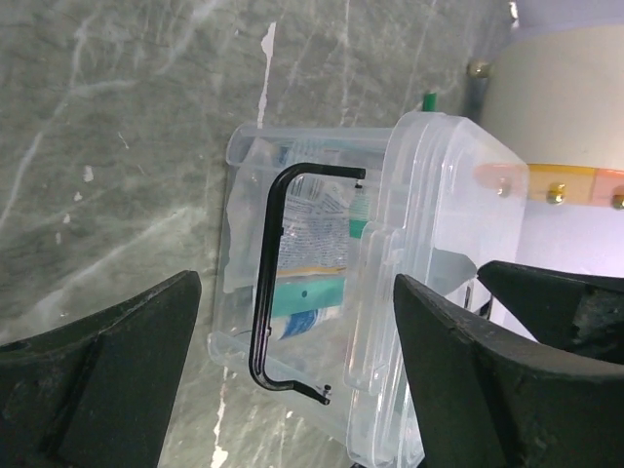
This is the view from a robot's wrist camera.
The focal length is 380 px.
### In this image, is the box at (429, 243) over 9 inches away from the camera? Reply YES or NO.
NO

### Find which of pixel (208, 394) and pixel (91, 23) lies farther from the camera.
Pixel (208, 394)

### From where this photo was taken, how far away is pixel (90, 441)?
3.1 inches

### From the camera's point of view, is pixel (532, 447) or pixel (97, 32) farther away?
Pixel (97, 32)

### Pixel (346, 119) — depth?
12.6 inches

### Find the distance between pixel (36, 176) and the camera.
6.0 inches

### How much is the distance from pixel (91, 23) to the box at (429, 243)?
6.6 inches

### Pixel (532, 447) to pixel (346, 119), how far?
11.5 inches

